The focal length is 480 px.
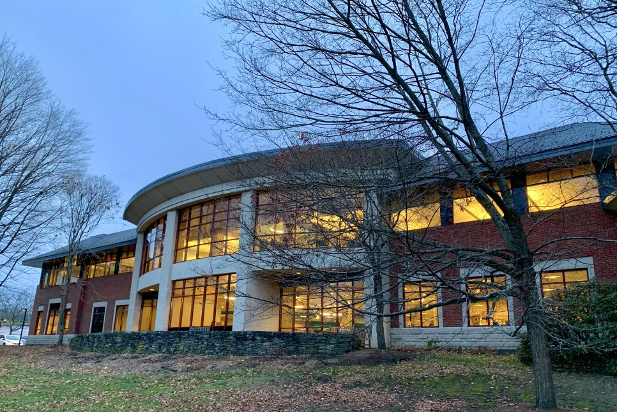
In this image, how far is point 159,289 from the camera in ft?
80.9

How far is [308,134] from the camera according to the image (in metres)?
7.35

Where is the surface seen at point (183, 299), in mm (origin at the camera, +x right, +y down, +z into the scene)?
(-6291, 4729, 24157)

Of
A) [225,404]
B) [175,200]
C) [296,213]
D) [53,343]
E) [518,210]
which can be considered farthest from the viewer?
[53,343]

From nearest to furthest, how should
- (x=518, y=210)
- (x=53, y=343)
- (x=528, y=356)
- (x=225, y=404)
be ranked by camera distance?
1. (x=225, y=404)
2. (x=528, y=356)
3. (x=518, y=210)
4. (x=53, y=343)

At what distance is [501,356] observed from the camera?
588 inches

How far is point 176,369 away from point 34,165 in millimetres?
7439

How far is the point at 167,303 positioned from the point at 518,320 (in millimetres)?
19754

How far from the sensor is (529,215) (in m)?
8.50

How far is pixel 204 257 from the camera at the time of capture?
2330cm

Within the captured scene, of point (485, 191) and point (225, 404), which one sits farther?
point (225, 404)

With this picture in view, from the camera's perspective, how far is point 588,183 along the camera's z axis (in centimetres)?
935

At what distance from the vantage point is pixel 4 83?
44.1 feet

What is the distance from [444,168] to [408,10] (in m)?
2.84

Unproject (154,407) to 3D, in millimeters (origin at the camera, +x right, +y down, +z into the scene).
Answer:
(-3217, 4209, 10004)

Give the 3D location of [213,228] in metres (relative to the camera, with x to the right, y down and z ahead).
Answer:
(-4.55, 1.06, 22.82)

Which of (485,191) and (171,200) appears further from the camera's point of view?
(171,200)

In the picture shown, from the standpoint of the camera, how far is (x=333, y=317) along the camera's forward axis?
20965mm

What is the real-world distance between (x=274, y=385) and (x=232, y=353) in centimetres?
590

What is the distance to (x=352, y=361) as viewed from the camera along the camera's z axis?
1399 cm

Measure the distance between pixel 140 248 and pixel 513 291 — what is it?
26274 millimetres

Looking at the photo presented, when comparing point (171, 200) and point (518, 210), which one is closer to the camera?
point (518, 210)

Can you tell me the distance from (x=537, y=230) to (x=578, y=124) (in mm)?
7370
